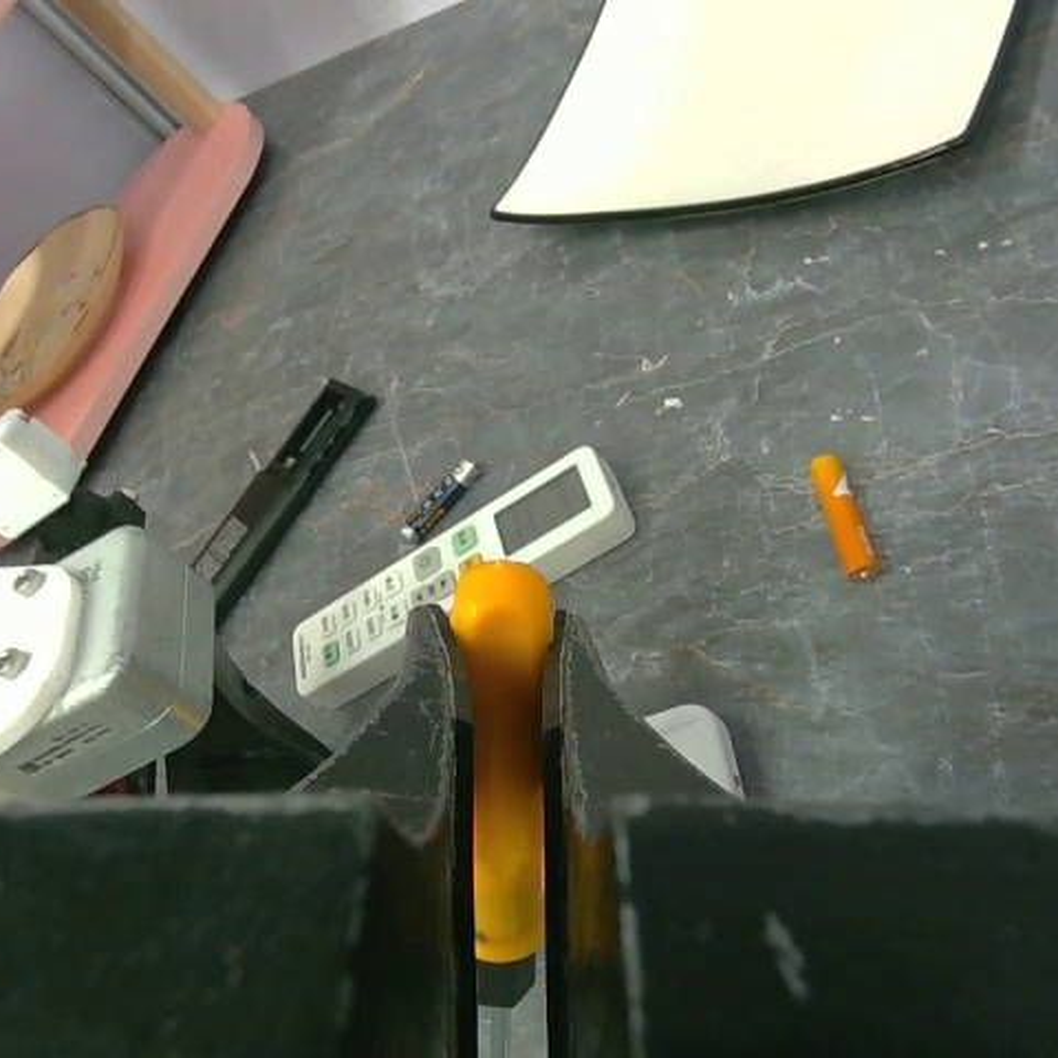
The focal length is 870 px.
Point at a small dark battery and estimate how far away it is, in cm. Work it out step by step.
Pixel: (444, 499)
Edges: (405, 540), (471, 463)
Apparent span = √((471 - 405)² + (540 - 463)²) = 101 px
Physical span ≈ 4.3 cm
Distance = focal length · physical span / apparent span = 870 · 4.3 / 101 = 37.0 cm
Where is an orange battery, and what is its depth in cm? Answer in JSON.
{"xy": [843, 519], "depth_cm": 26.1}
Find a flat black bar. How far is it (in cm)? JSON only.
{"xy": [276, 514], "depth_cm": 41.6}
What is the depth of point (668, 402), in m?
0.331
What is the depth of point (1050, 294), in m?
0.268
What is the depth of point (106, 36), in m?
0.606
